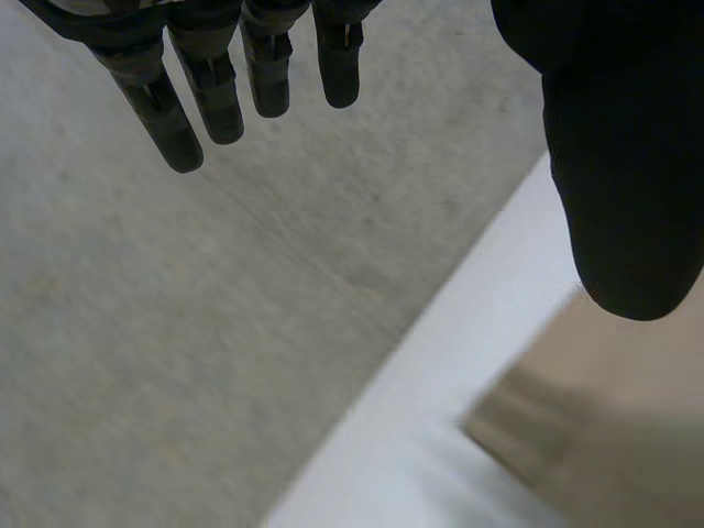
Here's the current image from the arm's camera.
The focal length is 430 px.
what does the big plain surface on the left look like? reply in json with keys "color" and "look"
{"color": "grey", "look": "mottled, like concrete"}

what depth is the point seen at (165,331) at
Roughly 55.8 cm.

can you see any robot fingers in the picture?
yes, along the top

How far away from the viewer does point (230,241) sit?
I'd say 59.2 cm.

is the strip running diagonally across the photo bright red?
no, it's white

